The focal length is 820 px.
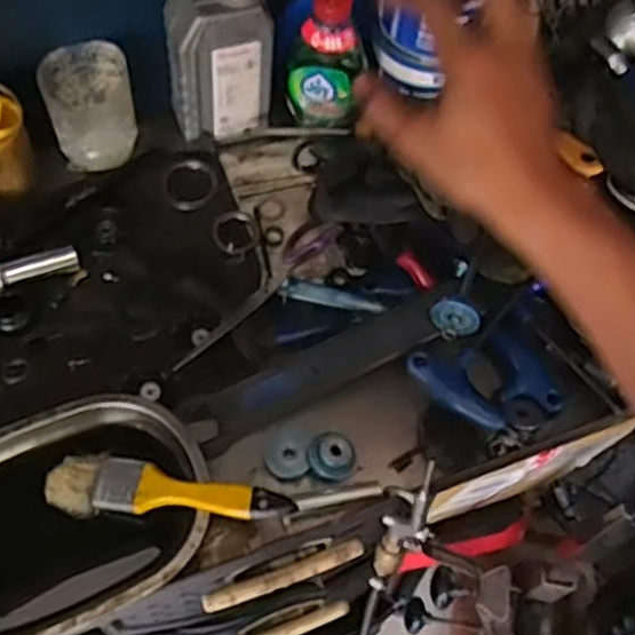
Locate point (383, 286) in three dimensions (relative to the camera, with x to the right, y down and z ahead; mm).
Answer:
(55, -26, 682)

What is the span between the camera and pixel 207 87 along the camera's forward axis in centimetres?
69.0

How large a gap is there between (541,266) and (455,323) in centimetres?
15.4

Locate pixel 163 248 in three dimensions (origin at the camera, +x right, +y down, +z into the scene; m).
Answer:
(-0.131, -0.058, 0.690)

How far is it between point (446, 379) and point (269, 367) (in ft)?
0.443

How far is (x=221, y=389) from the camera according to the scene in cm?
62.5

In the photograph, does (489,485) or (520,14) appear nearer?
(520,14)

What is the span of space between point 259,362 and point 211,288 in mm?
83

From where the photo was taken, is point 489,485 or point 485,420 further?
point 489,485

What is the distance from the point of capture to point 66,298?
0.663 m

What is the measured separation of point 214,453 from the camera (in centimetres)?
62.1

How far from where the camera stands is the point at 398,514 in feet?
1.987

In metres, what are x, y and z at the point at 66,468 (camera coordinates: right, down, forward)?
(-0.180, 0.108, 0.580)

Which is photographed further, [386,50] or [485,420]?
[386,50]

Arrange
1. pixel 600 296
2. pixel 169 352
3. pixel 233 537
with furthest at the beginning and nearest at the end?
pixel 169 352 > pixel 233 537 > pixel 600 296

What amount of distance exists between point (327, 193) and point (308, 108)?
0.284ft

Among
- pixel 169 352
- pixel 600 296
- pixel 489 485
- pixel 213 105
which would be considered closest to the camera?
pixel 600 296

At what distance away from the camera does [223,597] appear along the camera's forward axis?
0.658m

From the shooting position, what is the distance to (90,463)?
1.908 ft

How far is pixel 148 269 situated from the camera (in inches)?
26.74

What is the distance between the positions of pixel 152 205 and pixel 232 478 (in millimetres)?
252

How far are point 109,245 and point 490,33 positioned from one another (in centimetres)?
35.8

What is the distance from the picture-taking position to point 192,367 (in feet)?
2.085
